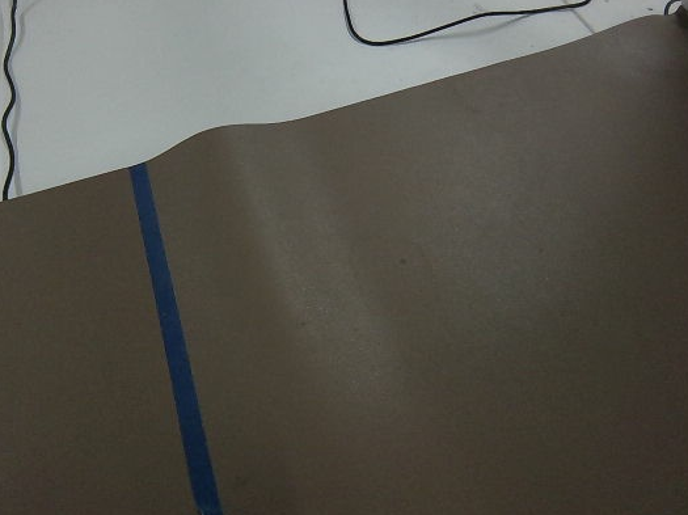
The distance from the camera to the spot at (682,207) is 0.327 m.
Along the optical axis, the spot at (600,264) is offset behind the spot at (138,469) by 0.047 m.
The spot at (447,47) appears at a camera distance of 0.559 m.
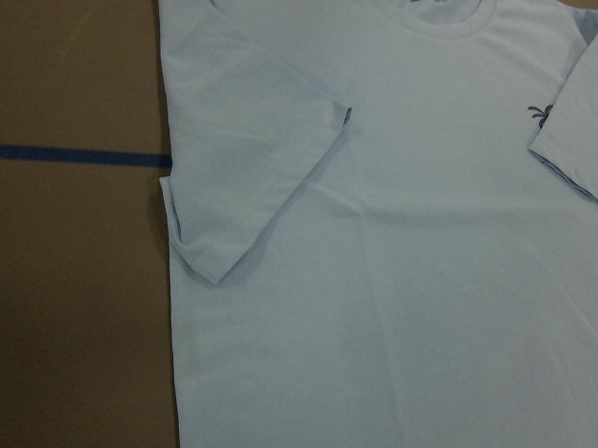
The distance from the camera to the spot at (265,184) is 0.315 m.
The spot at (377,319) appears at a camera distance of 0.306 m.
